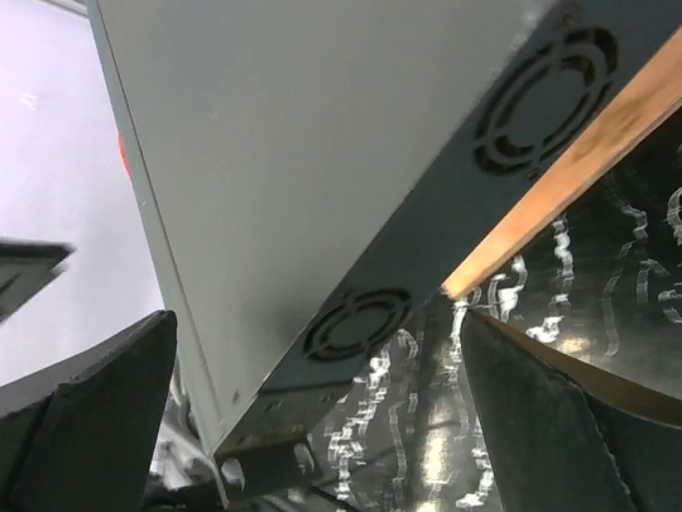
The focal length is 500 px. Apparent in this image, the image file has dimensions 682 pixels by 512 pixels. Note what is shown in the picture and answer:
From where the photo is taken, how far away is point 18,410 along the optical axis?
7.5 centimetres

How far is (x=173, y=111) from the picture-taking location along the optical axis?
0.23 meters

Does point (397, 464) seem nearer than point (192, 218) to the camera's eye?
No

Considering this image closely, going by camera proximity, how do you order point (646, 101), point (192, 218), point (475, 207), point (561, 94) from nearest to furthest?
point (561, 94), point (475, 207), point (192, 218), point (646, 101)

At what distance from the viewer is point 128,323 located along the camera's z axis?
0.92 m

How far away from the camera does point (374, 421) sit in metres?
0.52

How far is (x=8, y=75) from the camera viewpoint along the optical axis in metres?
0.78

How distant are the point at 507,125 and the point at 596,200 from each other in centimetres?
31.5

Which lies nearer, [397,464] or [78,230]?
[397,464]

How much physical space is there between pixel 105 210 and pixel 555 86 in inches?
36.08

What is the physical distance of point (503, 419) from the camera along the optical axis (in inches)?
4.63

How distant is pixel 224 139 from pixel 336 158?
7.0cm

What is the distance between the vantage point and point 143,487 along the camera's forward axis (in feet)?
0.40

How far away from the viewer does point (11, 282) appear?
1.506 ft

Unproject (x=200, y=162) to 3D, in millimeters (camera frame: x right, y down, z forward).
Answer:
(-58, -38, 202)

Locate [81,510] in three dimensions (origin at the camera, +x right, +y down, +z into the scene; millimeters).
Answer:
(-48, 47, 89)

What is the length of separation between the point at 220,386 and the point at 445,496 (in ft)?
1.14

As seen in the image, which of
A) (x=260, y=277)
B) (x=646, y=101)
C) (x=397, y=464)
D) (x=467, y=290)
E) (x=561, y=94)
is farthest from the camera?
(x=397, y=464)

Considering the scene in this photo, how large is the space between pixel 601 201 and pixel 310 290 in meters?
0.32

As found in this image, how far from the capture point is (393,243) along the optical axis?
126mm

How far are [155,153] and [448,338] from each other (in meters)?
0.32

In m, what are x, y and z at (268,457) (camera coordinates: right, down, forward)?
(-0.028, 0.077, 0.188)
